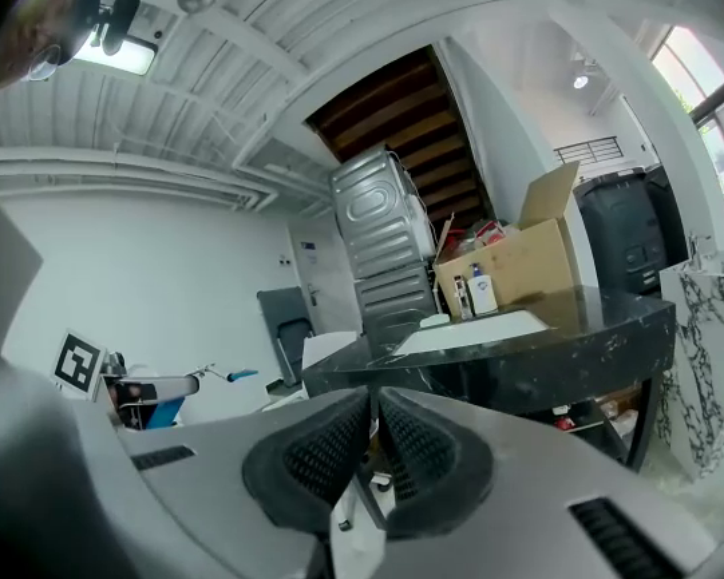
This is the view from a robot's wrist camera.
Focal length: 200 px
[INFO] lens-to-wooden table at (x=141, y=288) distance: Not in this picture
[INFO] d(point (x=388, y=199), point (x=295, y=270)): 203 centimetres
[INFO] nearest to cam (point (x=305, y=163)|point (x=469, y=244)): Point (x=469, y=244)
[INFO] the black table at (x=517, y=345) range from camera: 36 centimetres
